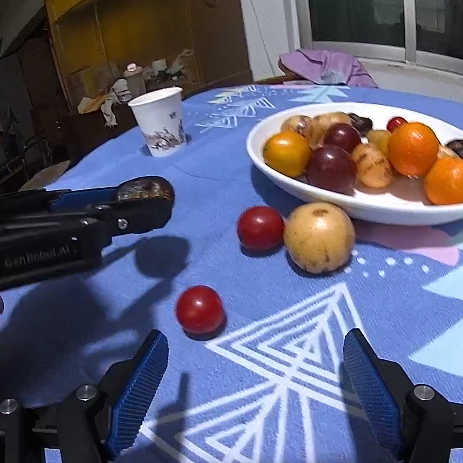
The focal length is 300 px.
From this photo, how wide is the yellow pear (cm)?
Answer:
4.4
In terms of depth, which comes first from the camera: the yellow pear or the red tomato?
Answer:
yellow pear
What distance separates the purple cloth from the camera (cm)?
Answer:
93.9
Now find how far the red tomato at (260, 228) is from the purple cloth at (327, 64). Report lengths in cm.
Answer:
107.3
